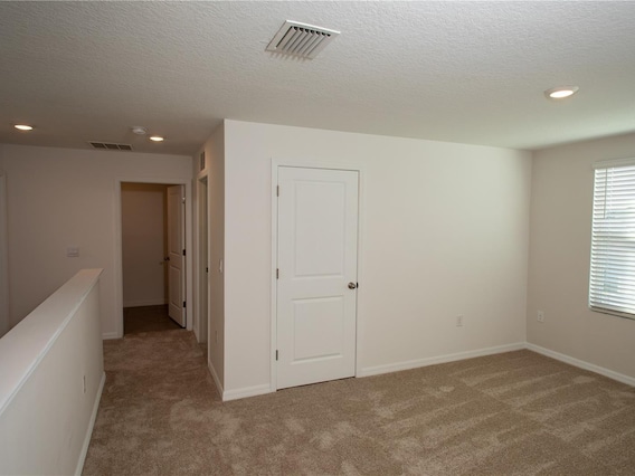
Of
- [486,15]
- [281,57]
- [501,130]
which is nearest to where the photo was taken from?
[486,15]

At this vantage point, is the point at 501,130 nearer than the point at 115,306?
Yes

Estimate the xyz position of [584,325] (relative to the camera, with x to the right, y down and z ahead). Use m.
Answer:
(2.83, 0.93, 4.02)

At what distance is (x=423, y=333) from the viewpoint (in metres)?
4.10

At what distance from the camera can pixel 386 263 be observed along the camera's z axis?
3.90m

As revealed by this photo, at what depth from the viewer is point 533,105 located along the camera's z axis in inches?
106

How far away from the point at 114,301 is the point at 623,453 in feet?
17.1

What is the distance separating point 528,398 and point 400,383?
1.09m

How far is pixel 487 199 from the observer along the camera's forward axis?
4344 mm

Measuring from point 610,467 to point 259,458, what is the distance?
2242 millimetres

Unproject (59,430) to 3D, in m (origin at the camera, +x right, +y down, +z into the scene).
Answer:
(-1.26, 0.94, 1.89)

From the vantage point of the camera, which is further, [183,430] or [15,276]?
[15,276]

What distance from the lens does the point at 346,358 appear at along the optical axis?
375cm

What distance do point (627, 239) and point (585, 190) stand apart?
0.64m

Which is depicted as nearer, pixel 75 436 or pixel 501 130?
pixel 75 436

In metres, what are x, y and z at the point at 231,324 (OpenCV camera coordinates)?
(-0.73, 0.75, 3.30)

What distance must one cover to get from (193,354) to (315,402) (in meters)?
1.77

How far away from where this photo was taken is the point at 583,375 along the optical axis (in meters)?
3.81

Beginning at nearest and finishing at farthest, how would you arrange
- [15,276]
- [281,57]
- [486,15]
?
[486,15] → [281,57] → [15,276]

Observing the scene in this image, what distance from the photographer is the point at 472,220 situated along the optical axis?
4.29m

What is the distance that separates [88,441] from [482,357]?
3.85 metres

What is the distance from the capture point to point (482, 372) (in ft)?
12.8

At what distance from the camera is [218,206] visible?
3468 millimetres
